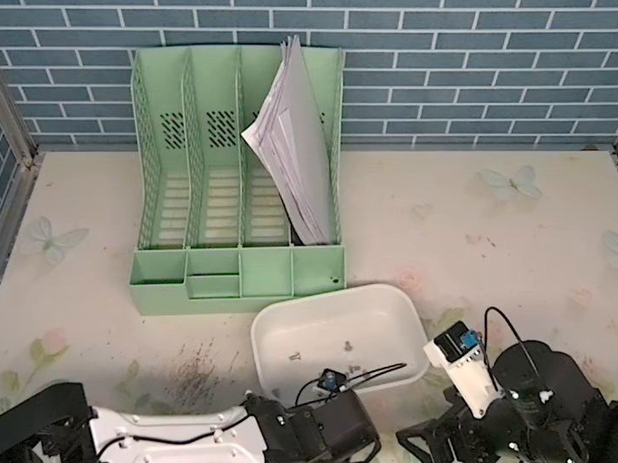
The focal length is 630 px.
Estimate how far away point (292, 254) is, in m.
0.967
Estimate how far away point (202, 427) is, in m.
0.550
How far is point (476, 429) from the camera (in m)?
0.650
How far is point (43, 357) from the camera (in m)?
0.953
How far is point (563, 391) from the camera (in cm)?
53.8
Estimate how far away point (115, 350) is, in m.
0.959
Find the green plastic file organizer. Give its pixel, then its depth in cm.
(212, 230), 110.4 cm
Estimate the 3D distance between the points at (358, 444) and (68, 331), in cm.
53.3
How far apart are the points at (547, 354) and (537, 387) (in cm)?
3.6
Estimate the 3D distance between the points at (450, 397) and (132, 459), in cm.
42.7
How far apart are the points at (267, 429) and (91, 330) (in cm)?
47.9
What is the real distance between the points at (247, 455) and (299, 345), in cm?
40.5
